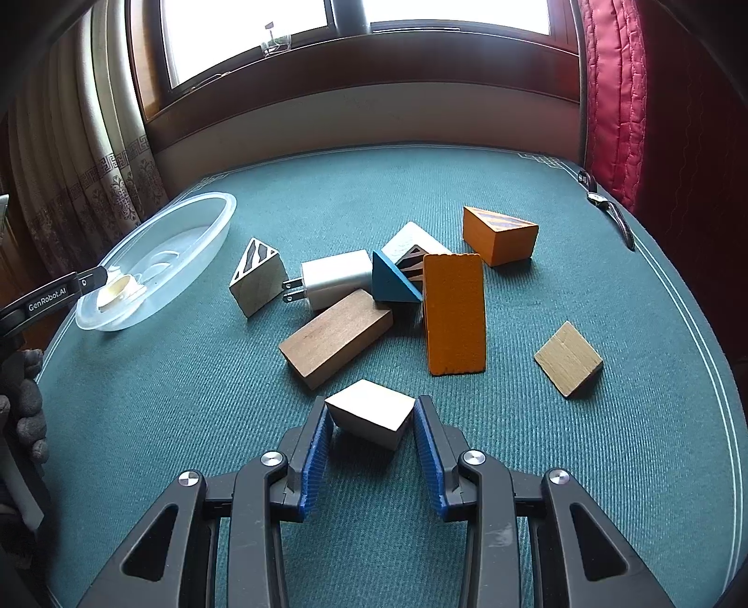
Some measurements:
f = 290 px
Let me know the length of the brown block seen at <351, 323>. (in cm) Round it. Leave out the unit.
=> 6
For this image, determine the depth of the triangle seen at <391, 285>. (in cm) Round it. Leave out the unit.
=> 15
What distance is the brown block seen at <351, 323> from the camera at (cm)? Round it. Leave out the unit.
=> 15
